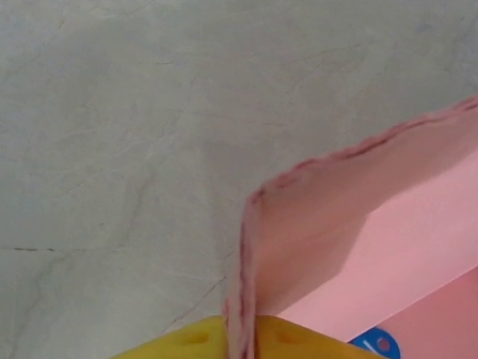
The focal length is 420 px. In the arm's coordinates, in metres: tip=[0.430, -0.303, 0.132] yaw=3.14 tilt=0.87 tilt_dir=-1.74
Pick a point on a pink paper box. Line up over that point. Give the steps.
Pink paper box: at (399, 232)
Where the gripper would land: (197, 348)
Error right in the picture ≈ 0.053 m
Error up in the picture ≈ 0.030 m
Picture right, in the arm's axes = (cos(yaw), sin(yaw)) = (cos(3.14), sin(3.14)) = (-1.000, 0.002)
Picture up, in the arm's axes = (-sin(yaw), cos(yaw)) = (-0.002, -1.000)
Move = error right × picture right + error up × picture up = 0.053 × (-1.000, 0.002) + 0.030 × (-0.002, -1.000) = (-0.053, -0.030) m
Target = tip + move = (0.430, -0.303) + (-0.053, -0.030) = (0.377, -0.333) m
Distance to move = √((-0.053)² + (-0.030)²) = 0.061 m
Already lined up (within 0.02 m)? 0.061 ≥ 0.02, so no
